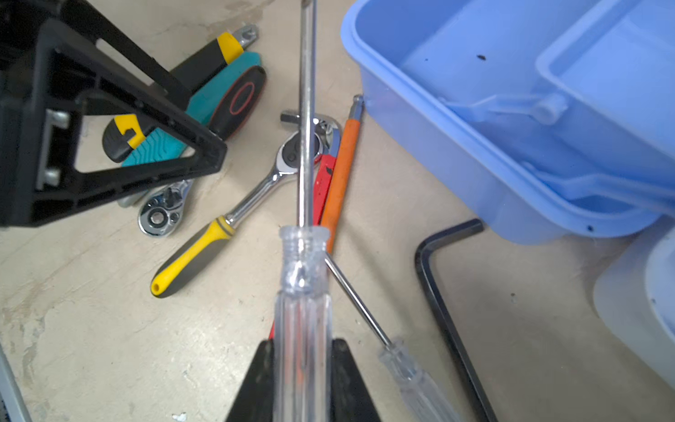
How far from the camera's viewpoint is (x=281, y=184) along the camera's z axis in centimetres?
21.8

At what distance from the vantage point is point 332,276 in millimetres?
198

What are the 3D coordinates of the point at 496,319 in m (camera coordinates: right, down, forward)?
(0.084, 0.054, 0.183)

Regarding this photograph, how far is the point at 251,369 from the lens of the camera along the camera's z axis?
8.2 cm

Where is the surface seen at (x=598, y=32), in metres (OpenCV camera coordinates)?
(0.097, -0.064, 0.124)

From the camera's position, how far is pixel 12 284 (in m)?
0.225

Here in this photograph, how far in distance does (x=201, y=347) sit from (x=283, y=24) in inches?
9.94

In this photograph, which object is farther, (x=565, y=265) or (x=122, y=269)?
(x=122, y=269)

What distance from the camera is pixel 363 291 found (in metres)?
0.194

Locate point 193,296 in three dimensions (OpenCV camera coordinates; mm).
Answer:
(-100, 55, 205)

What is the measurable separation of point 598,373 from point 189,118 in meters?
0.225

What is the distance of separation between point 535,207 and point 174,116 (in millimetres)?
147

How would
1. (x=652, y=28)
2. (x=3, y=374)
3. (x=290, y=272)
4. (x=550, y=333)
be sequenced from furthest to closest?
1. (x=3, y=374)
2. (x=550, y=333)
3. (x=652, y=28)
4. (x=290, y=272)

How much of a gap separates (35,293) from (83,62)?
0.235 meters

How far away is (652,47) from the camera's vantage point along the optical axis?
0.131 metres

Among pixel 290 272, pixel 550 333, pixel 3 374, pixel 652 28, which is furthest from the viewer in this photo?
pixel 3 374

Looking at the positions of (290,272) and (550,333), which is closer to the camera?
(290,272)

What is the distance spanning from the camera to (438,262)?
0.193 meters

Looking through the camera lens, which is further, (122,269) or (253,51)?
(253,51)

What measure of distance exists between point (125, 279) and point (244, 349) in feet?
0.349

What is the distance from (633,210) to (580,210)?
0.049ft

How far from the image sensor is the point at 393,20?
0.189 meters

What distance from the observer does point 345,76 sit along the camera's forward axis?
23.9 centimetres
